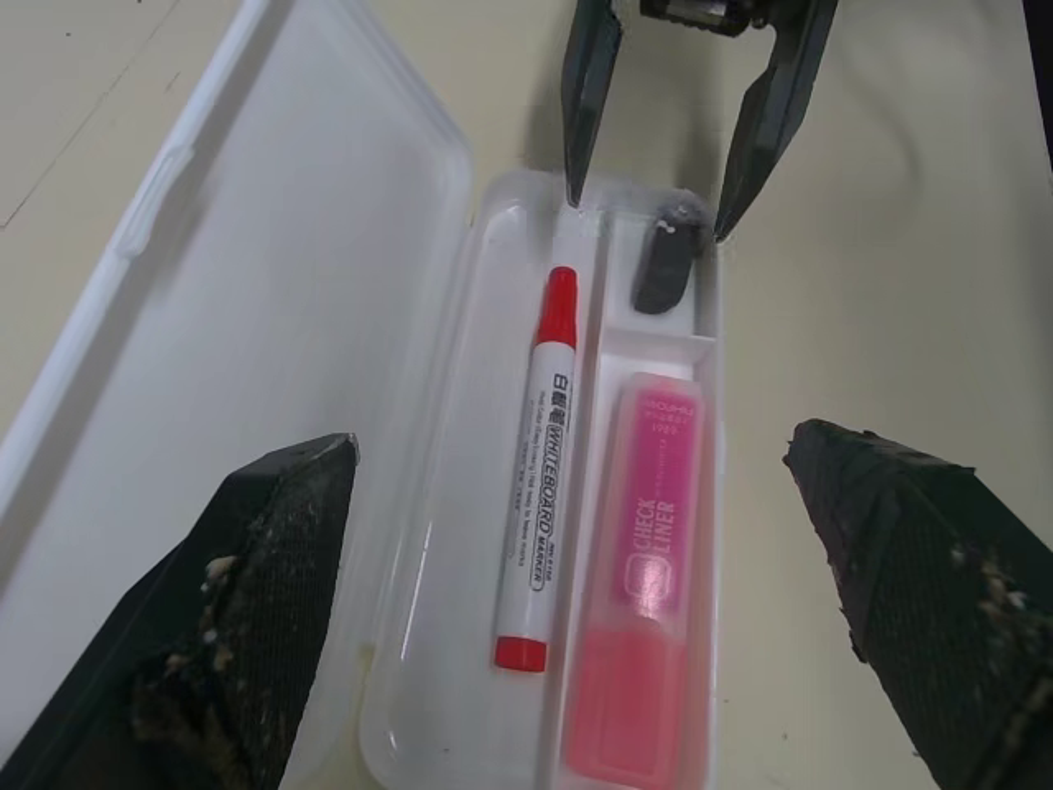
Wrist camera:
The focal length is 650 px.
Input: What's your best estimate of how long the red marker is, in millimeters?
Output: I'd guess 127 millimeters.
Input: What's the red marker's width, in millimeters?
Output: Just about 14 millimeters.
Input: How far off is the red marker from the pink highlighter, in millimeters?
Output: That's roughly 53 millimeters.
